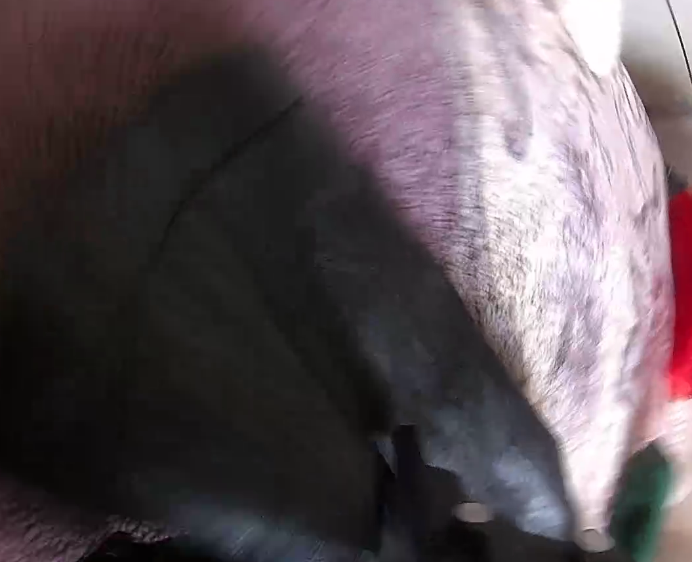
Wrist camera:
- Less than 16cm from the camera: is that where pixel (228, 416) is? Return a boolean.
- True
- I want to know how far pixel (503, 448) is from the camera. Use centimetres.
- That's 12.4cm.
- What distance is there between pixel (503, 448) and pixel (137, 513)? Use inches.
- I'd say 4.6in.
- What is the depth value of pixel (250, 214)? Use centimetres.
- It's about 8.0cm away.
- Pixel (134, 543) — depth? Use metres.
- The depth is 0.058m.
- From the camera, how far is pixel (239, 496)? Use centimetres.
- About 6.9cm.
